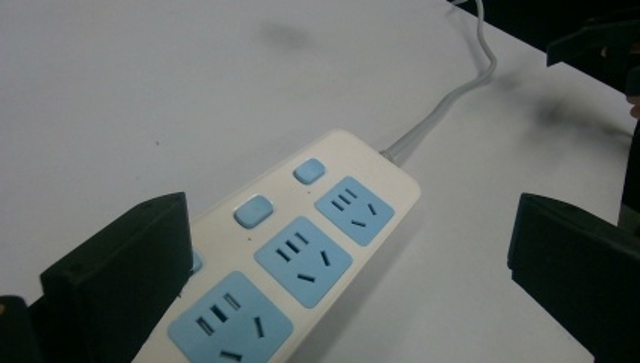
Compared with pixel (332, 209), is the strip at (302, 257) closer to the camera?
yes
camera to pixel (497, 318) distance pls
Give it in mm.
189 mm, roughly.
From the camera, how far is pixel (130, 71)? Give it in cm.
Around 24.8 cm.
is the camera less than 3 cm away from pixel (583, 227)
no
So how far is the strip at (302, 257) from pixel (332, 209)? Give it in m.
I get 0.034 m.
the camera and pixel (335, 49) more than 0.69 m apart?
no
